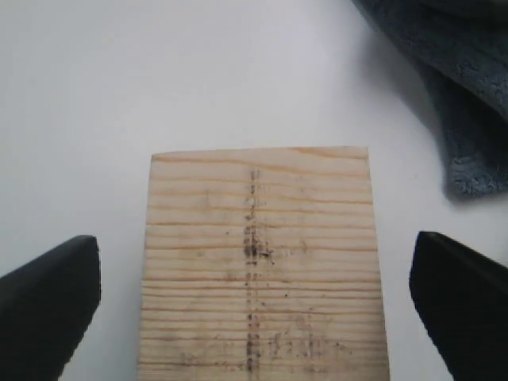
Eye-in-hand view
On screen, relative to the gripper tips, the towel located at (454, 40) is higher.
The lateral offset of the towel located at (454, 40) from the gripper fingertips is 10.1 centimeters right.
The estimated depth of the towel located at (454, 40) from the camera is 20.1 centimeters.
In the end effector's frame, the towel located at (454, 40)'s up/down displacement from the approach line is 6.5 centimeters up.
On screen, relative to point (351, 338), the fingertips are higher.
